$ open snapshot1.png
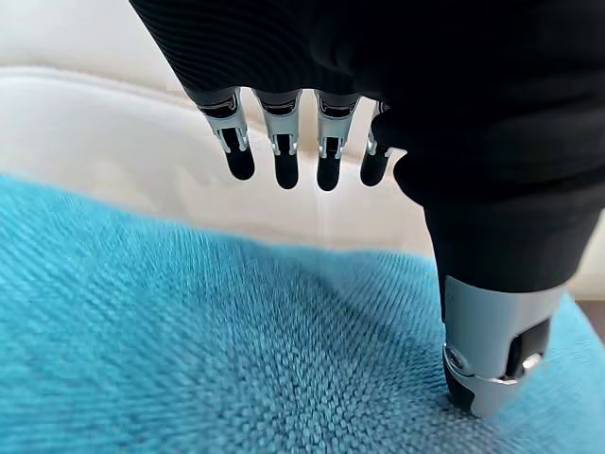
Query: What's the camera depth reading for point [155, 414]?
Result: 0.082 metres
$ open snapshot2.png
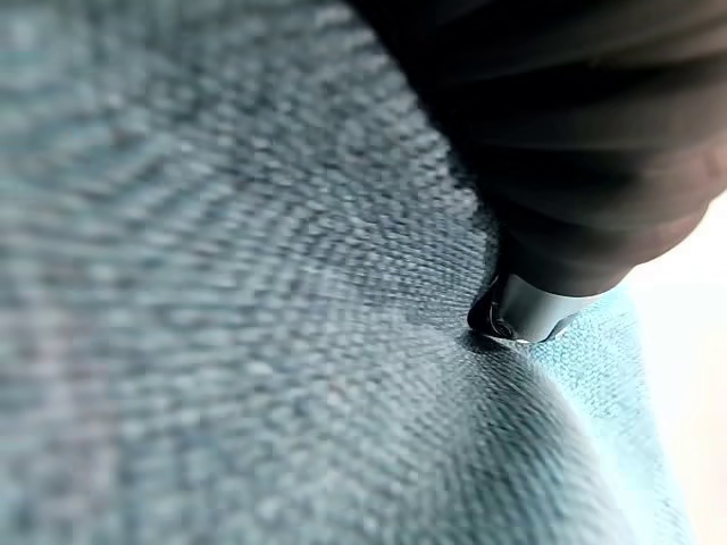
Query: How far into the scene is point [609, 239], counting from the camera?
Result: 0.062 metres
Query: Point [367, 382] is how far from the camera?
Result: 0.063 metres
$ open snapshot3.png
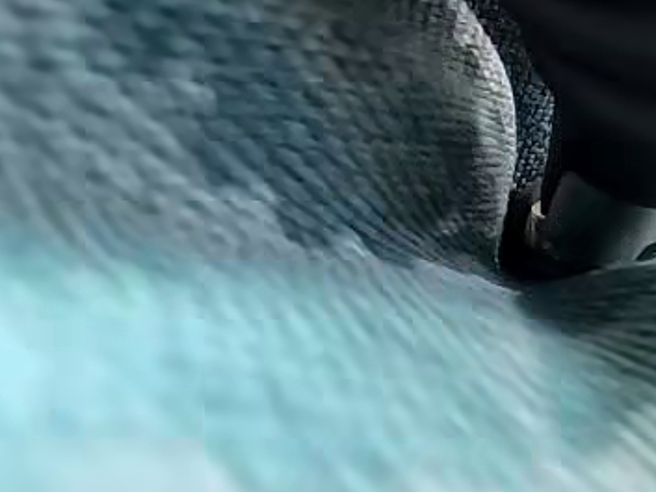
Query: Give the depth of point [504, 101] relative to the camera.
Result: 0.078 metres
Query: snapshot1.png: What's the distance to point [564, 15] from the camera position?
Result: 0.035 metres
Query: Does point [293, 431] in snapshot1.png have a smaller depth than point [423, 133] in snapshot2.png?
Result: No
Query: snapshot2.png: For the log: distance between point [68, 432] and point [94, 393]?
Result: 0.004 metres
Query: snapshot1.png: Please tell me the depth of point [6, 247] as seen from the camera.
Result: 0.103 metres
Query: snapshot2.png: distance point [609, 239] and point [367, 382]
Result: 0.049 metres
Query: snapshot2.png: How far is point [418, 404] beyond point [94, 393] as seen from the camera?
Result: 0.027 metres
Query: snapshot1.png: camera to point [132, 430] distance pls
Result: 0.079 metres
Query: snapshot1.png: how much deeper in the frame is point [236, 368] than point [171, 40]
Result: 0.024 metres
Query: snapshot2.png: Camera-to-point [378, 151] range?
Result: 0.060 metres
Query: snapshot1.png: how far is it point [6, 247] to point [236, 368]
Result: 0.092 metres
